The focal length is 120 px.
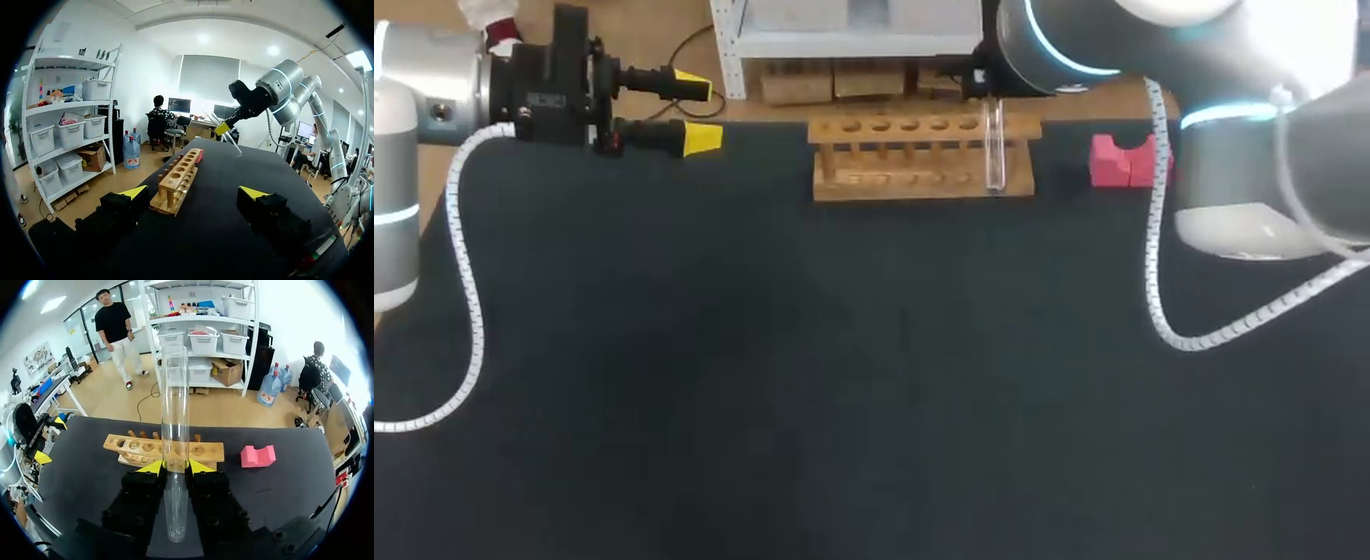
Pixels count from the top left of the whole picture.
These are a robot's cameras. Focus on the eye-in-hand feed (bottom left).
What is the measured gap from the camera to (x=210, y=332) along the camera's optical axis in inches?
36.47

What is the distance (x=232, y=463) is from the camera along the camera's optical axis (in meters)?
0.26

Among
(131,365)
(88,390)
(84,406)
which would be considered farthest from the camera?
(131,365)

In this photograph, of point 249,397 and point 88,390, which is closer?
point 249,397

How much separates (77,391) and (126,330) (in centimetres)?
209.2

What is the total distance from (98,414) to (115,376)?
3.831 feet

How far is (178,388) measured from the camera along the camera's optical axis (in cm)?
10.3

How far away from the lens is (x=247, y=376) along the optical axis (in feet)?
4.30

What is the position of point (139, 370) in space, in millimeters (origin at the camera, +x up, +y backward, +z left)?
(806, -2023, 713)

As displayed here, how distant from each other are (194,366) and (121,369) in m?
1.14

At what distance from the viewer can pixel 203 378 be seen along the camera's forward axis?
145.3cm

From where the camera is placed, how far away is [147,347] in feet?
9.85

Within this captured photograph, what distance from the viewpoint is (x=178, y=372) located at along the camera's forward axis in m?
0.10

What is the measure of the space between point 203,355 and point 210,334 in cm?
27.3

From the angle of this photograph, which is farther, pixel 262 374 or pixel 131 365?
pixel 131 365

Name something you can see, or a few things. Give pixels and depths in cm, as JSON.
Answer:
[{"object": "test tube", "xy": [176, 437], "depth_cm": 9.9}]

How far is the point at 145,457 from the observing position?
0.909 ft

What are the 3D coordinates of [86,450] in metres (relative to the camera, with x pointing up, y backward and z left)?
(-0.114, -0.307, 0.304)
